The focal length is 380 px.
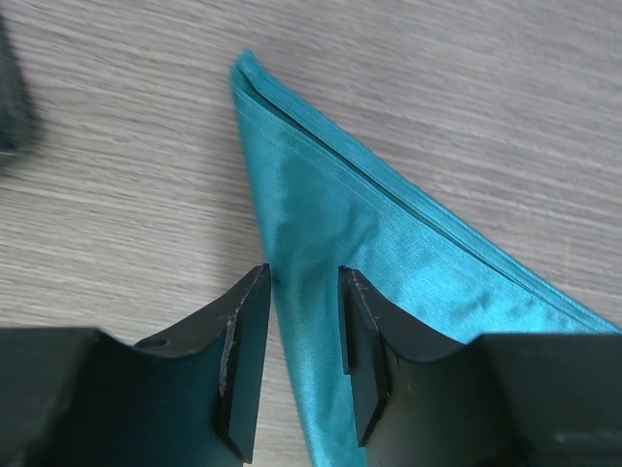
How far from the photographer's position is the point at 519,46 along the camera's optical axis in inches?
6.34

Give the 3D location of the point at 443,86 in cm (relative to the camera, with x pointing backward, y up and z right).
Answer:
(-16.0, 6.2, 5.6)

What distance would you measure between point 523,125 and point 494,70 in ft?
0.090

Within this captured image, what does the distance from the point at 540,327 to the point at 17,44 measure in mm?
250

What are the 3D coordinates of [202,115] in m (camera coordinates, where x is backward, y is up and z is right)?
(-0.151, 0.047, -0.044)

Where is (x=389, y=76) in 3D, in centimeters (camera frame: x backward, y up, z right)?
(-15.7, 6.5, 3.2)

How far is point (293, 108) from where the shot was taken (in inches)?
5.89

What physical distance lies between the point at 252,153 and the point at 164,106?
0.039 metres

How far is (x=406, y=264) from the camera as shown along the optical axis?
168mm

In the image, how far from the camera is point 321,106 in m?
0.156

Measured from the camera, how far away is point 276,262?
0.159 meters

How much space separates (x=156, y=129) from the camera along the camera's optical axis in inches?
5.91

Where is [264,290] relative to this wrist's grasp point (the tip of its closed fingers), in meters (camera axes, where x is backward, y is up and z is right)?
(0.020, -0.001, -0.013)

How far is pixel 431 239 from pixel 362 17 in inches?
3.79

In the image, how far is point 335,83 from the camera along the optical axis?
0.155 m

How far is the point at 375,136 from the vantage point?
16.1 cm

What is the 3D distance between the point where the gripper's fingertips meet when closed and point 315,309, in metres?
0.020

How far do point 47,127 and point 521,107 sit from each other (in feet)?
0.643

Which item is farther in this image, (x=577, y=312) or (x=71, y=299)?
(x=577, y=312)

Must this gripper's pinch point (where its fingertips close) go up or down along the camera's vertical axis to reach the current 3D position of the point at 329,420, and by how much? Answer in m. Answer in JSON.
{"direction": "down", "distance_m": 0.068}

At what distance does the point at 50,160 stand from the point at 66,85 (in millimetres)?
29

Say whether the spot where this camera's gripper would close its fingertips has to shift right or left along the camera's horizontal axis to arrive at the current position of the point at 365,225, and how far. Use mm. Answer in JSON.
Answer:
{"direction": "right", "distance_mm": 25}

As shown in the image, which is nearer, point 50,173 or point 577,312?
point 50,173

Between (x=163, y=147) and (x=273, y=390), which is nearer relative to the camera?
(x=163, y=147)

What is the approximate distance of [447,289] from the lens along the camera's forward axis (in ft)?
0.567
